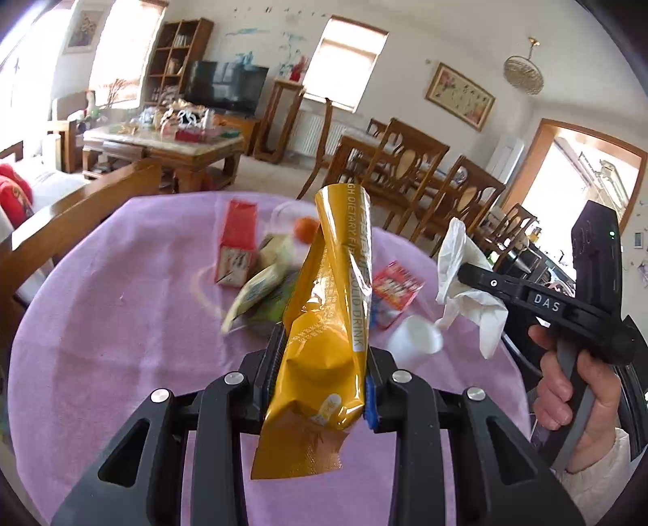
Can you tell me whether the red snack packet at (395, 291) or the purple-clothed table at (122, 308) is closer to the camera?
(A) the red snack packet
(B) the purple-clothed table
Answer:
B
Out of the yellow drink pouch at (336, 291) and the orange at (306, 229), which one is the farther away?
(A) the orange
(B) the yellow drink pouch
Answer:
A
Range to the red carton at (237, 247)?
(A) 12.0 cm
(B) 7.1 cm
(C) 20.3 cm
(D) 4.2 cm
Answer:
C
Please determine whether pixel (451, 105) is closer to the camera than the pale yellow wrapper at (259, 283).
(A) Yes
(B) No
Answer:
B
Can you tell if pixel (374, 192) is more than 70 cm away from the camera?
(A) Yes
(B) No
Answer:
A
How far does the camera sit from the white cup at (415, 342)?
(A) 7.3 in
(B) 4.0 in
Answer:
A
